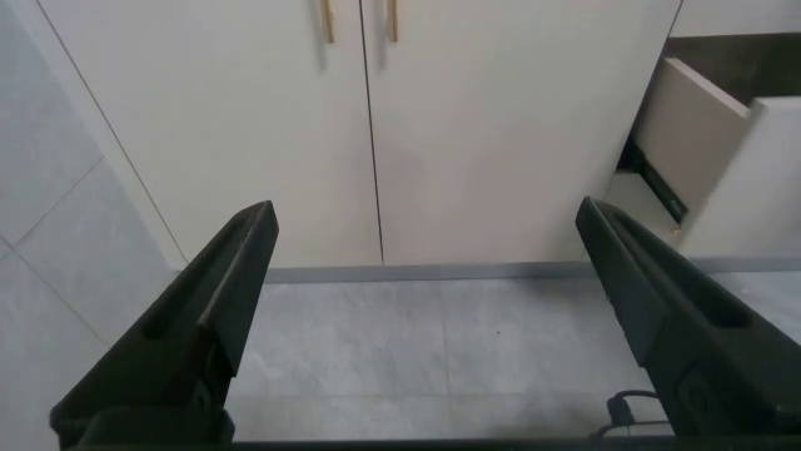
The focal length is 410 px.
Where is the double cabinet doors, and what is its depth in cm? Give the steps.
Pixel: (376, 125)
Endpoints: (115, 133), (626, 133)
Span in pixels = 626 - 115 = 511 px
Real span: about 81.4 cm
Depth = focal length * real span / span in pixels = 410 * 81.4 / 511 = 65.3 cm
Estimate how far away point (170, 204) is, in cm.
72.5
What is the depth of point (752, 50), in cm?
57.4
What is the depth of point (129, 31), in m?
0.52
